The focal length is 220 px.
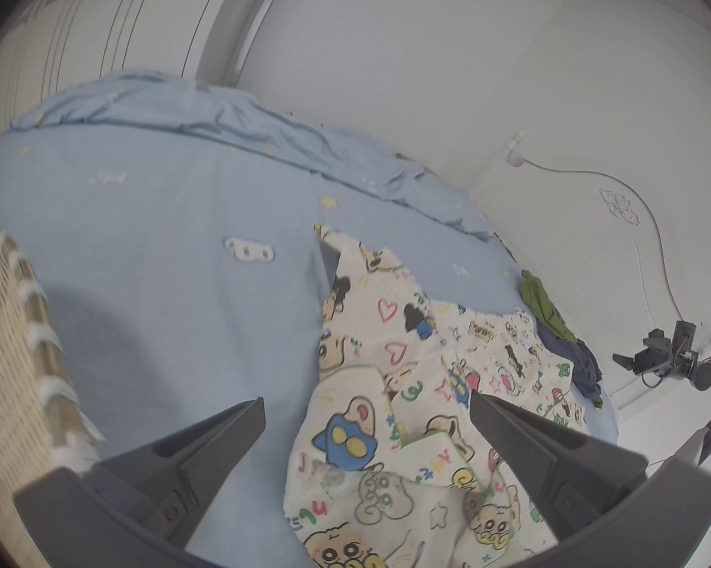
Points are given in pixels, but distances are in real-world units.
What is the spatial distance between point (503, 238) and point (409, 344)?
1196mm

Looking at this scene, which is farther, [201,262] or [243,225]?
[243,225]

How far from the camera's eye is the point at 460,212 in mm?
694

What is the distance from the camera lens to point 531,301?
56.1 cm

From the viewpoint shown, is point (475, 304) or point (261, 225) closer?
point (261, 225)

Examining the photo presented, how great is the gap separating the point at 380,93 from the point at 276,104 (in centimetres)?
64.0

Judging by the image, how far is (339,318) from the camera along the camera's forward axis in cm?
20.0

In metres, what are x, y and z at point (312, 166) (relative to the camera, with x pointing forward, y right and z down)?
(0.432, -0.091, -0.246)

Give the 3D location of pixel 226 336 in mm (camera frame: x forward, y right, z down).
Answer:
(147, -95, 38)

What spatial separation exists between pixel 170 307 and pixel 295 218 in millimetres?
193

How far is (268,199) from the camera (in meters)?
0.291

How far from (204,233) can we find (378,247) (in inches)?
9.25

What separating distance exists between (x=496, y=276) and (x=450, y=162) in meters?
1.364

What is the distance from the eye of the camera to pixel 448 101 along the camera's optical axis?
3.984 ft

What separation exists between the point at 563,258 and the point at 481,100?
131.2 cm

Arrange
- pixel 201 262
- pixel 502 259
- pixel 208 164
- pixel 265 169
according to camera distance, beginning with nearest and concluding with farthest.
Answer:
1. pixel 201 262
2. pixel 208 164
3. pixel 265 169
4. pixel 502 259

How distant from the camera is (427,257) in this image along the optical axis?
0.406 meters

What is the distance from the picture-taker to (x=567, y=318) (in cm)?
73.0

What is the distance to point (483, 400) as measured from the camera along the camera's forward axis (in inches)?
3.05

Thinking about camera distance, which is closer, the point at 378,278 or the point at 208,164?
the point at 378,278

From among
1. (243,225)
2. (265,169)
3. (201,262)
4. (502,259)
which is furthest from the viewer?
(502,259)

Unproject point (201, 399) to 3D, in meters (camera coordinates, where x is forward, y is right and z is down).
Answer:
(0.112, -0.096, 0.070)

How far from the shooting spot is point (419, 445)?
0.461ft
